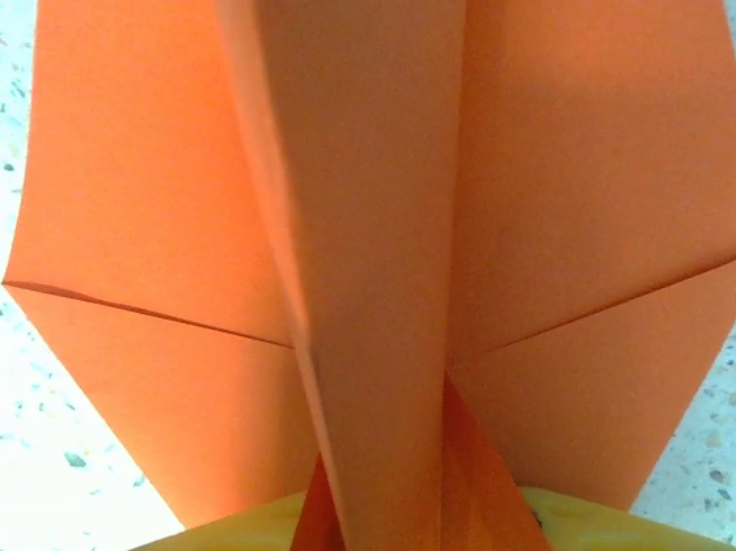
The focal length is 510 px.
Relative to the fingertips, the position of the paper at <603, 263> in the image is higher.
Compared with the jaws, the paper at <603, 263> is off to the right.
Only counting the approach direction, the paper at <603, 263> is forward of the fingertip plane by 1.1 cm.
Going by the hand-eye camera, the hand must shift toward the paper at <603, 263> up.
